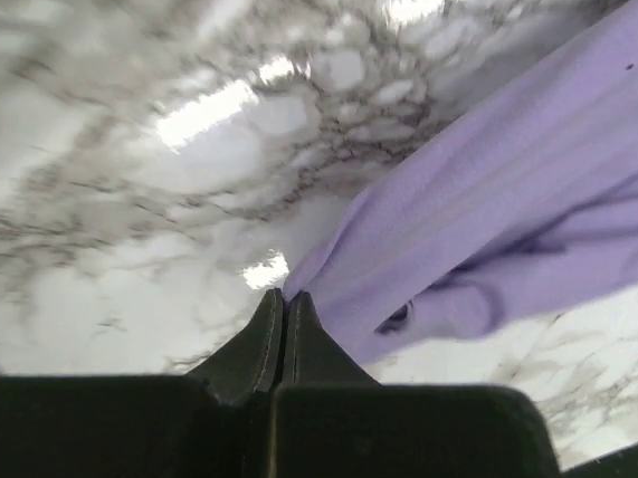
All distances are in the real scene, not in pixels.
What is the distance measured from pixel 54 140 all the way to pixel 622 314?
39.5cm

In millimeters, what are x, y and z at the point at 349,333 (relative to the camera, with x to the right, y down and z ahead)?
(15, 46, 213)

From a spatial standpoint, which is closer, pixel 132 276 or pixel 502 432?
pixel 502 432

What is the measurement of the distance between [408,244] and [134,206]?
0.551 feet

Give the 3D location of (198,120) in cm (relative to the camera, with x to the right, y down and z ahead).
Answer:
(-7.0, -6.9, 25.3)

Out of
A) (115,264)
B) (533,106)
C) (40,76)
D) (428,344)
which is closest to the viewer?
(533,106)

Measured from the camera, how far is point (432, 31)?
247 mm

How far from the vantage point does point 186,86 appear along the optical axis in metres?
0.246

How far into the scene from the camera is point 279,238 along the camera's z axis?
10.97 inches

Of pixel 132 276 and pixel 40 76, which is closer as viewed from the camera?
pixel 40 76

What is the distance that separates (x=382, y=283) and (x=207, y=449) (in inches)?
6.53

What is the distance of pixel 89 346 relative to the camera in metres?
0.292

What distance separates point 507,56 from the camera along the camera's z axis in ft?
0.835

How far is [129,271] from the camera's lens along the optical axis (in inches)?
10.94

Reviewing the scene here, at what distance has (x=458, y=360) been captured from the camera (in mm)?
318

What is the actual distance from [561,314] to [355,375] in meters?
0.286

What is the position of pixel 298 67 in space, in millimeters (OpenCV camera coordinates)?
(-11, -97, 248)

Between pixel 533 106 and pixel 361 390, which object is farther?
pixel 533 106

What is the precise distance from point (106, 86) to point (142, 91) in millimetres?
20

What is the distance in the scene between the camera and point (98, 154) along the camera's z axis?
0.833 feet

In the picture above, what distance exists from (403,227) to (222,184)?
121 millimetres

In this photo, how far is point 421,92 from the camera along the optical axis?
25.7 cm

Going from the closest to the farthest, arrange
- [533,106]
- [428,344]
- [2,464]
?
1. [2,464]
2. [533,106]
3. [428,344]
